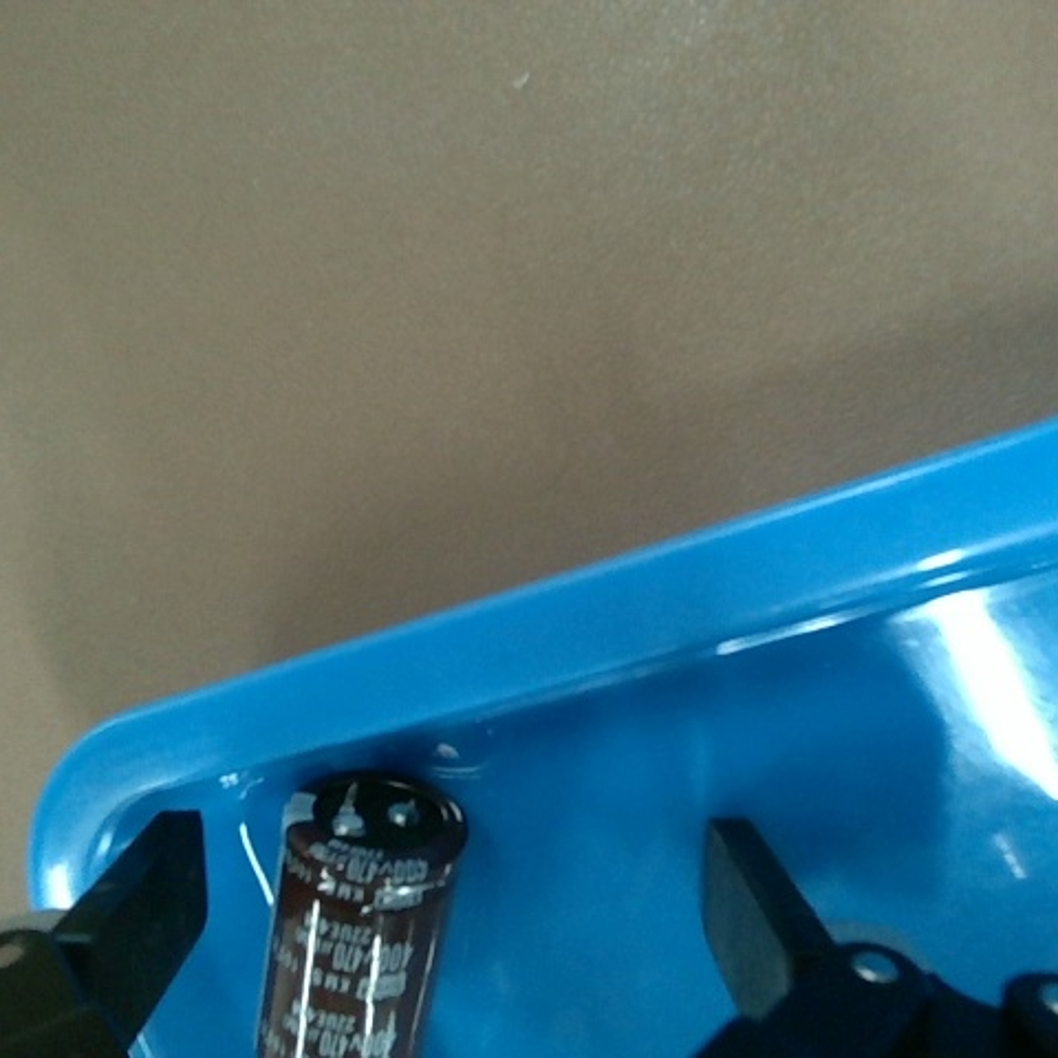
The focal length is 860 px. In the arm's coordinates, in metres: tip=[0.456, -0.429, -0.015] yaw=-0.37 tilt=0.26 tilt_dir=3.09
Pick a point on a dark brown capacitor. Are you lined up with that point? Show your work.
Dark brown capacitor: pixel (360, 929)
Going straight down, the gripper lands at: (456, 861)
Gap right in the picture ≈ -0.003 m
Gap up in the picture ≈ 0.010 m, after correcting for the viewing angle (in raw pixels, the point is below the landing spot)
Picture right, in the arm's axes = (cos(yaw), sin(yaw)) = (cos(-0.37), sin(-0.37)) = (0.932, -0.362)
Picture up, in the arm's axes = (-sin(yaw), cos(yaw)) = (0.362, 0.932)
Move = gap right · picture right + gap up · picture up = -0.003 · (0.932, -0.362) + 0.010 · (0.362, 0.932) = (0.001, 0.010) m
New position = tip + move = (0.456, -0.429) + (0.001, 0.010) = (0.457, -0.419) m
Length of the move = √(0.001² + 0.010²) = 0.010 m
Lined up (within 0.02 m)? 0.010 < 0.02, so yes
